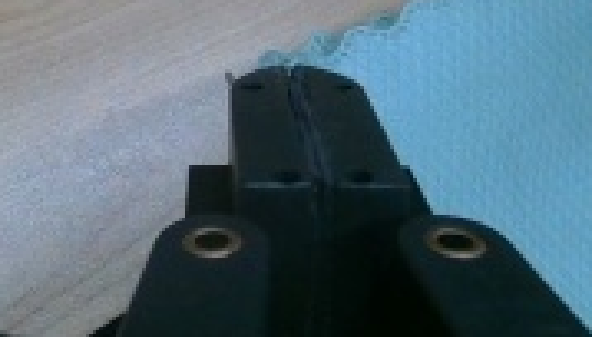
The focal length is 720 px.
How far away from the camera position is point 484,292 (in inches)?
2.63

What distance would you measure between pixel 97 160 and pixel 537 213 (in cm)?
9.8

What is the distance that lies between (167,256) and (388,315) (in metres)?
0.03

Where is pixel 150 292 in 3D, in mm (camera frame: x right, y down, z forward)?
(-13, 11, 65)

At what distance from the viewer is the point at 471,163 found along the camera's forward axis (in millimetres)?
163

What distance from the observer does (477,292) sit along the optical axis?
67 millimetres

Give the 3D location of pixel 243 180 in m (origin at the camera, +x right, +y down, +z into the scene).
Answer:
(-0.006, 0.001, 0.082)

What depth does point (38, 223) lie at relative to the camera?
0.14 m

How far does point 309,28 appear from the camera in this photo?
0.18m

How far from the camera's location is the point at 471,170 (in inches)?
6.43

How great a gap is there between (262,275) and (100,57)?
0.345 ft

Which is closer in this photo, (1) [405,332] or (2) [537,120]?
(1) [405,332]

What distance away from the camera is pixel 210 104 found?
0.16 metres

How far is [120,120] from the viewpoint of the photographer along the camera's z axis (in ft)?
0.51

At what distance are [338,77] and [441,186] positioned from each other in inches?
2.30

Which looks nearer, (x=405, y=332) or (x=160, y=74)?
(x=405, y=332)

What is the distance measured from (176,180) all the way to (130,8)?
45 mm

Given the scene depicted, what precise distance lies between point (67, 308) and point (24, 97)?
4.6cm

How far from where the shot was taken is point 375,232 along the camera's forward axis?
84 mm

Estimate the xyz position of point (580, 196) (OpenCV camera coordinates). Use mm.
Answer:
(63, 6, 169)
